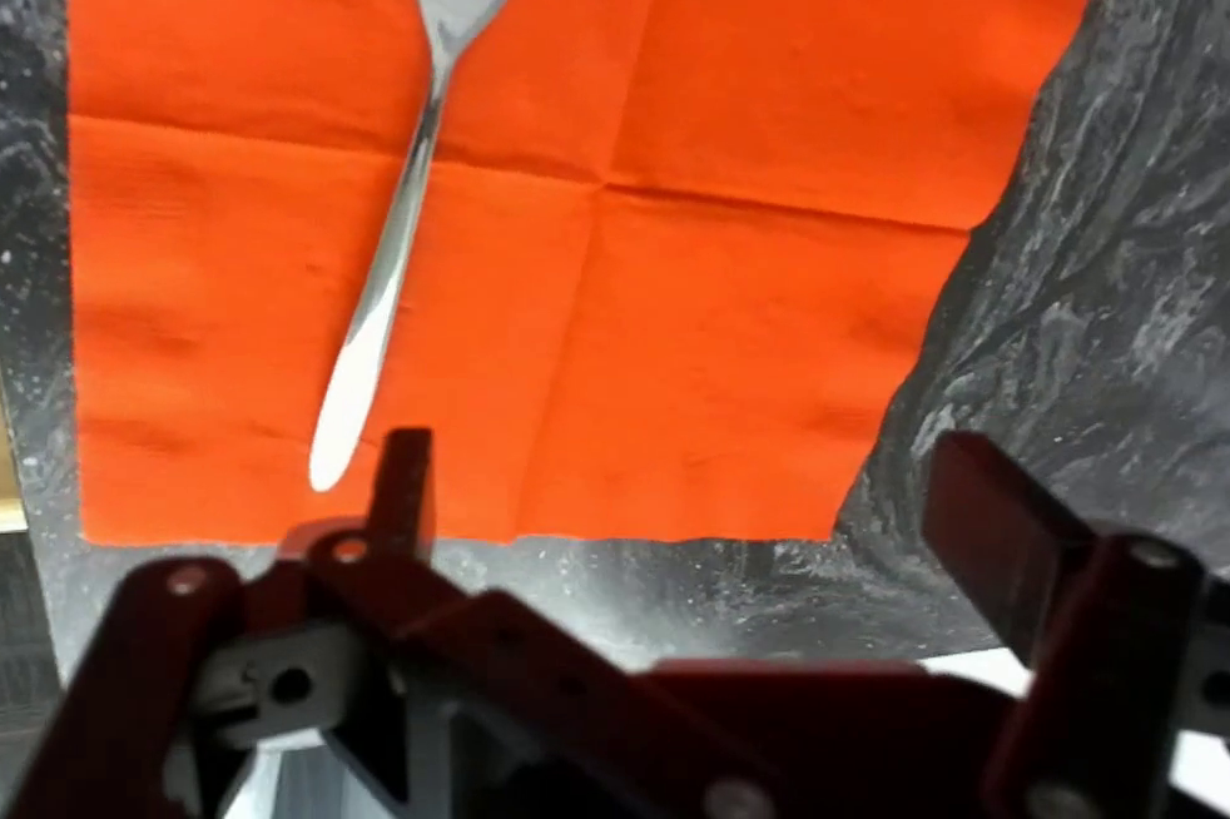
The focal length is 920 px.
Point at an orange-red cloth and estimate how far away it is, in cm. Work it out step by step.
Position in the image: (738, 109)
Opposite edges: (72, 230), (967, 230)
Span in the image = 967 - 72 = 895 px
Actual span ~ 25.0 cm
Depth = focal length * actual span / span in the image = 920 * 25.0 / 895 = 25.7 cm
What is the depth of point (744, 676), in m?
0.096
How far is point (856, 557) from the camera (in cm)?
35.1
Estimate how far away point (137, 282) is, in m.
0.224
